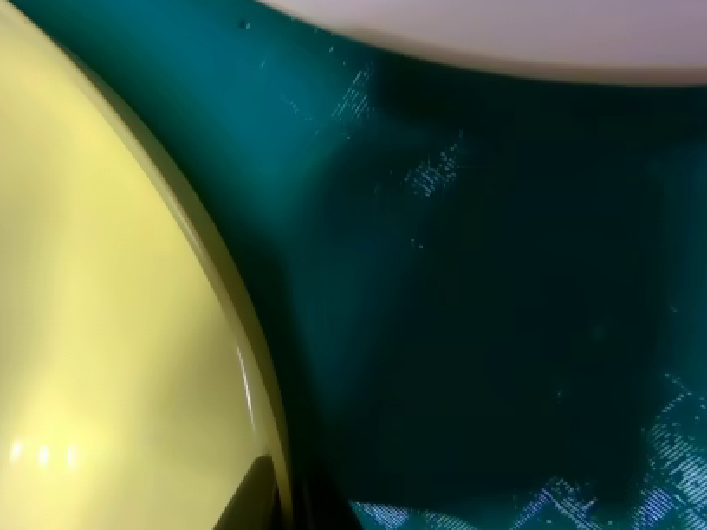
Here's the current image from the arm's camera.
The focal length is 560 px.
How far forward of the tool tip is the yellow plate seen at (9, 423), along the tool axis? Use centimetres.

I'd say 2.9 centimetres.

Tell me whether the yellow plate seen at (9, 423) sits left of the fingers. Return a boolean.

True

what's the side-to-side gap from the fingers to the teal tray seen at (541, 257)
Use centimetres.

Approximately 3.7 centimetres right.

